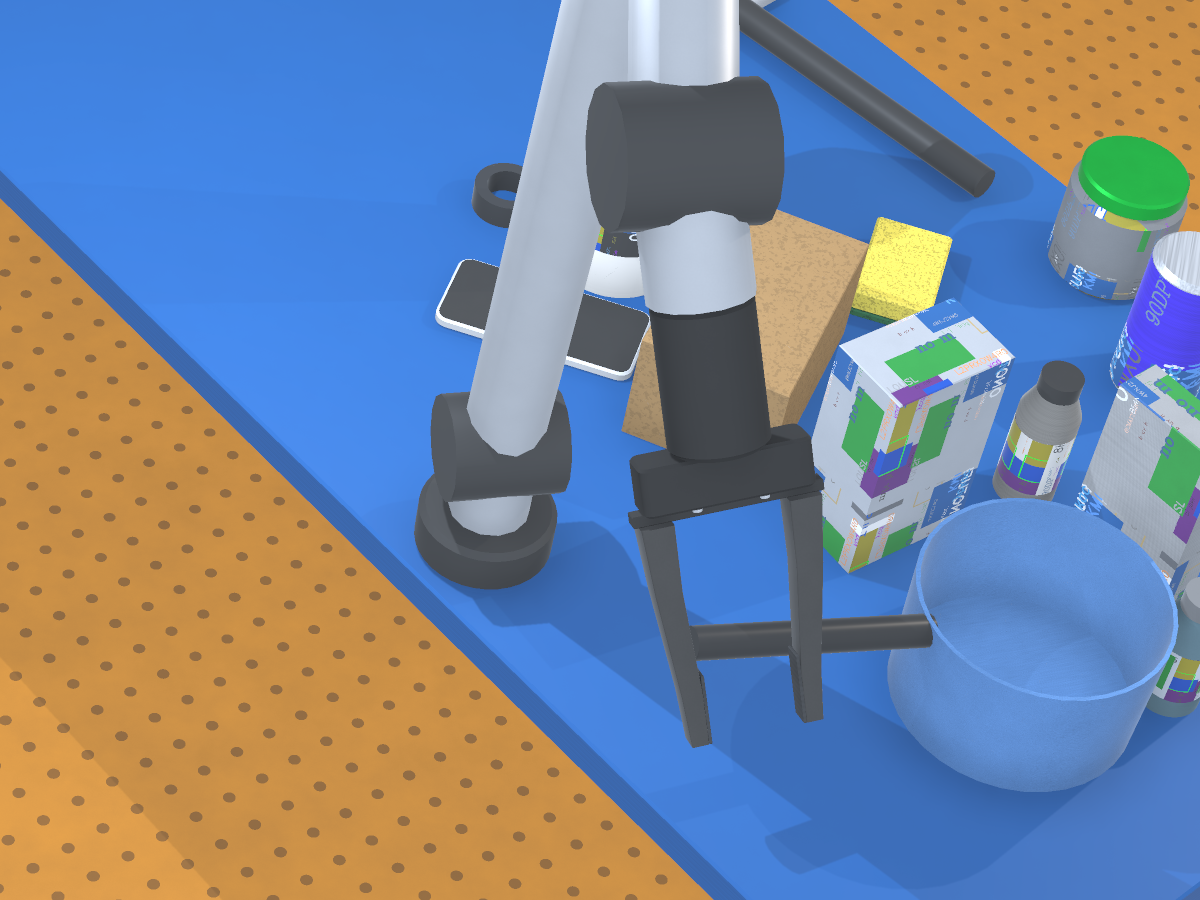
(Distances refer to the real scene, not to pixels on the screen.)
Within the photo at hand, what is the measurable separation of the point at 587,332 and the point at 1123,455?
39.6cm

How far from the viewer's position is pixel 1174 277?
2215mm

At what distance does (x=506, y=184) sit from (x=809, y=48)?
0.293m

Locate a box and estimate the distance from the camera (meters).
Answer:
(905, 429), 2.049 meters

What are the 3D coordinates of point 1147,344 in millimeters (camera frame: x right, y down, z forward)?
(387, -75, 2257)

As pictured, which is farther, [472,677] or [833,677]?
[472,677]

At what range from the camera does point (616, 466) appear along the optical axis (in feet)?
7.137

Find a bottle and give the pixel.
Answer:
[1041, 435]

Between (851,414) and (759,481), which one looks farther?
(851,414)

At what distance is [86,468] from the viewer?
292.1cm

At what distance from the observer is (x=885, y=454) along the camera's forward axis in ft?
6.744

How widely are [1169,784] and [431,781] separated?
2.795ft

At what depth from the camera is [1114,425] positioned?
2083 mm

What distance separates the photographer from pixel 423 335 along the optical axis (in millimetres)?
2235

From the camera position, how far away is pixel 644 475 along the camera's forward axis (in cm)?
152.2

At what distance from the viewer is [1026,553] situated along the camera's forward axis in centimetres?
211.1

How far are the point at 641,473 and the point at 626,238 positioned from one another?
2.448 ft

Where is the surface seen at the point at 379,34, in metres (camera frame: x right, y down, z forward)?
(-0.170, -0.320, 2.458)

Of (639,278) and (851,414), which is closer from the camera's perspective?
(851,414)
